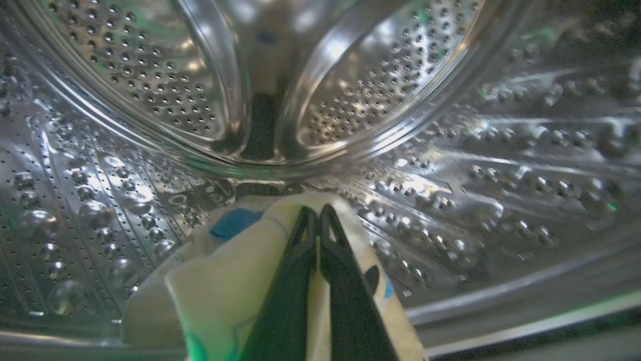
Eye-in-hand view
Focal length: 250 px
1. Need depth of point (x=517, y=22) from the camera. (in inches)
8.7 in.
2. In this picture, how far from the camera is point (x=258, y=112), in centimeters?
31.3 cm.
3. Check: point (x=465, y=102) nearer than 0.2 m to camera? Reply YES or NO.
NO.
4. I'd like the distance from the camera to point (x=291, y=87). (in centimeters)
29.3 cm.
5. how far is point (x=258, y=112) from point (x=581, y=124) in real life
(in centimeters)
31.7 cm.
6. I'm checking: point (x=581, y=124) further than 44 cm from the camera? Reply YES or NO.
NO.
